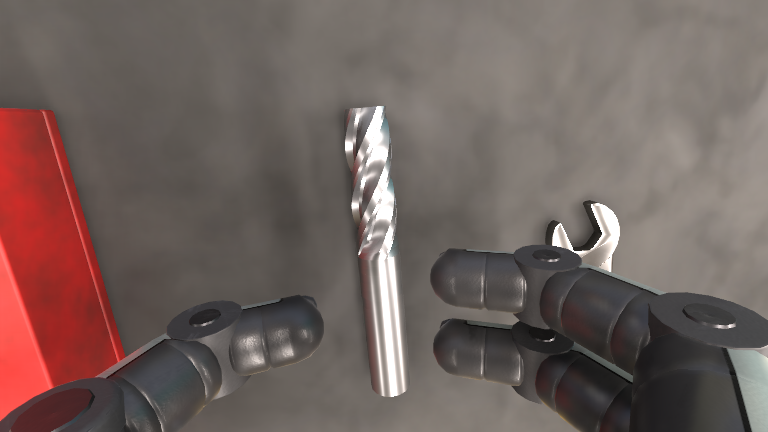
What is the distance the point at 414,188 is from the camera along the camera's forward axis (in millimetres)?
146

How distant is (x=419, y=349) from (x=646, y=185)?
117mm

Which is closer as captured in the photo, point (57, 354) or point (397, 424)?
point (57, 354)

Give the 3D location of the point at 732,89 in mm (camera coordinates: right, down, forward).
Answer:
(141, -51, 153)

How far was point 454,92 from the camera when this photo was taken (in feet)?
0.46

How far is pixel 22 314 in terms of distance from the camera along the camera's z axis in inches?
4.08

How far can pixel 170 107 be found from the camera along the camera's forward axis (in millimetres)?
128

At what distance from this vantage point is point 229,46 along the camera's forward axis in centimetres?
12.6

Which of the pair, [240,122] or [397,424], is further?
[397,424]

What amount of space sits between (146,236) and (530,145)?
147 millimetres

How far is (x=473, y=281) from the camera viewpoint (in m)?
0.10

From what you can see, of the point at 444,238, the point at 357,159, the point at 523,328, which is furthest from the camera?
the point at 444,238

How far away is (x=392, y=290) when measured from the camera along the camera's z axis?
138mm

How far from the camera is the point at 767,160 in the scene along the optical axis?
0.16 meters

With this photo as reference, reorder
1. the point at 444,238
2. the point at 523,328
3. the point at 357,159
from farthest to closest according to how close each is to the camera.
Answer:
the point at 444,238, the point at 357,159, the point at 523,328

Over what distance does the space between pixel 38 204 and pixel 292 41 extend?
3.61 inches

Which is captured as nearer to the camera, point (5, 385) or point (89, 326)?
point (5, 385)

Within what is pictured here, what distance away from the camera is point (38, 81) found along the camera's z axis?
12.1 centimetres

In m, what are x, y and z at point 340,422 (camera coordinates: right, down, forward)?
(-0.019, 0.090, 0.166)

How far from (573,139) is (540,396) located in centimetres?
9.9

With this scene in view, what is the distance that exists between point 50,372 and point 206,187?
0.228 ft

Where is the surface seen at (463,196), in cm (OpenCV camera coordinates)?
(3.1, -0.8, 14.9)
